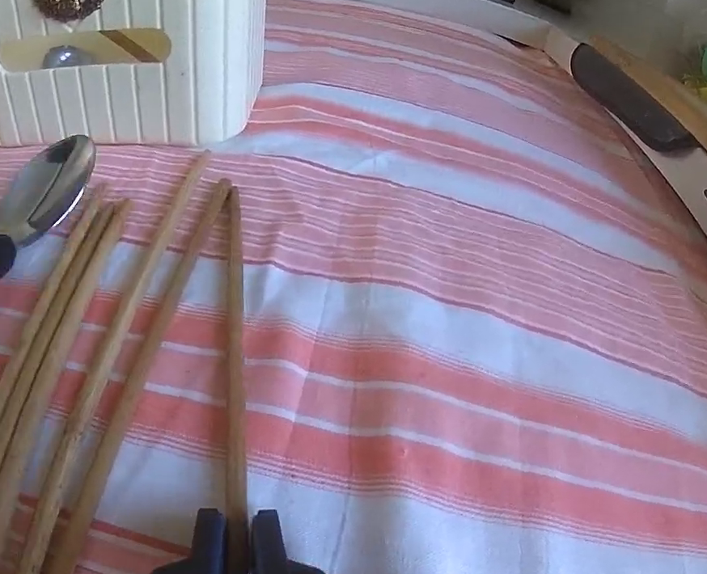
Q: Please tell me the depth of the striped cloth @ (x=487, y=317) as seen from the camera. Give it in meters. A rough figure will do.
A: about 0.19 m
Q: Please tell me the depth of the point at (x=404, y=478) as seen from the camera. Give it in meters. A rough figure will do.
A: about 0.13 m
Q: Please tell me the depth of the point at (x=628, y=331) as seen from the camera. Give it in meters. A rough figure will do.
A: about 0.21 m
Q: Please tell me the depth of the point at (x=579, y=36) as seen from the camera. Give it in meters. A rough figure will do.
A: about 0.55 m
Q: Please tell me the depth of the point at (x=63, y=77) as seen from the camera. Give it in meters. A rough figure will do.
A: about 0.21 m
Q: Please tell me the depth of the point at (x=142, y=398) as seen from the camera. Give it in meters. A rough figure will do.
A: about 0.13 m
